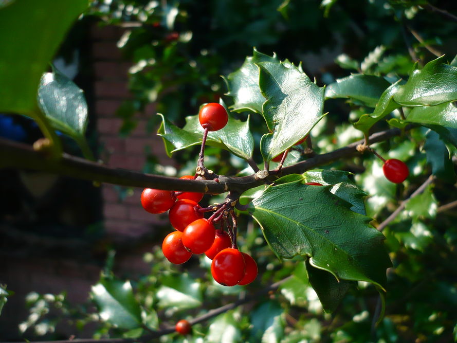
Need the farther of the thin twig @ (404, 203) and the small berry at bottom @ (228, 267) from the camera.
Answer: The thin twig
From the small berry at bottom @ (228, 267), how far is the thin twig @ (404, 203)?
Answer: Around 10.8cm
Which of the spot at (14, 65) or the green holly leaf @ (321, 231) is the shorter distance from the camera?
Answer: The spot at (14, 65)
